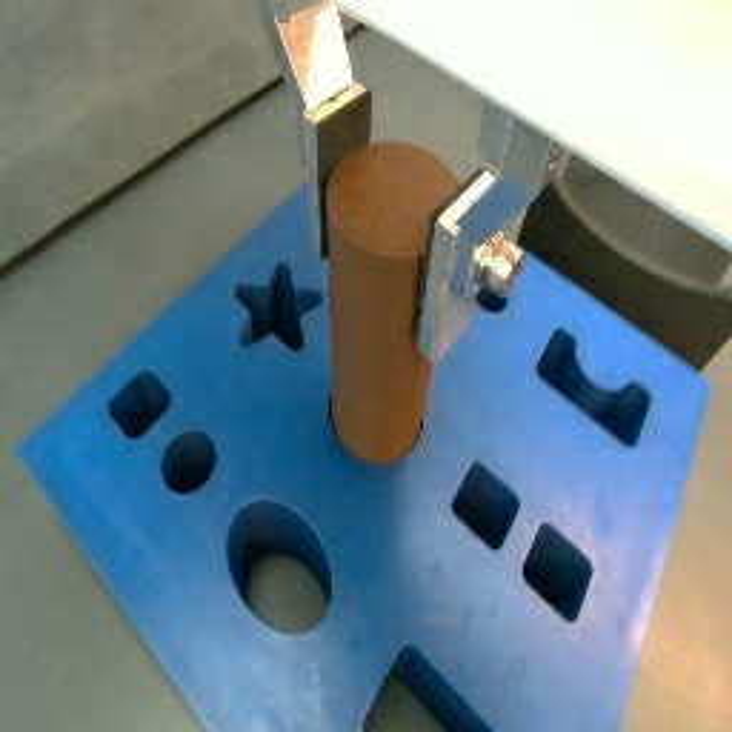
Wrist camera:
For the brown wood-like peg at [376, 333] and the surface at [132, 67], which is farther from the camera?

surface at [132, 67]

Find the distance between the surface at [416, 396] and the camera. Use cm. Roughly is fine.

16

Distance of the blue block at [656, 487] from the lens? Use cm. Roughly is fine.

19

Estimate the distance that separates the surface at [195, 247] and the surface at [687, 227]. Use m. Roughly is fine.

0.35

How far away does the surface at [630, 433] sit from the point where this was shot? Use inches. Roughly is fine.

9

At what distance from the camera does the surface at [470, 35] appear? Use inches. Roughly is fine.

3

